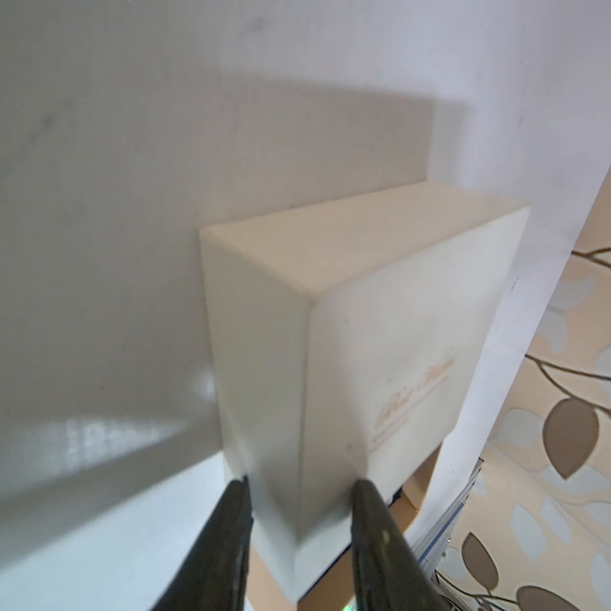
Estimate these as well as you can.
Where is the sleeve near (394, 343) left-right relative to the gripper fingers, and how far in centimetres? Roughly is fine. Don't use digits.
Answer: right by two centimetres
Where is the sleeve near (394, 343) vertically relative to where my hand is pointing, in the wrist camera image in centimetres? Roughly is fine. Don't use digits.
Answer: up by five centimetres
